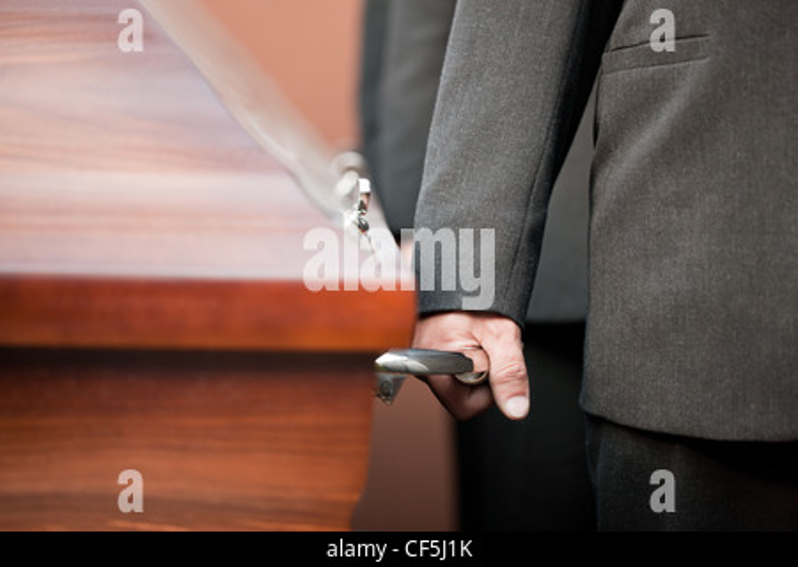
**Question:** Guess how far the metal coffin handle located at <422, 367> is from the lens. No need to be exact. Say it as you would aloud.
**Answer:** One hundred forty-six centimetres.

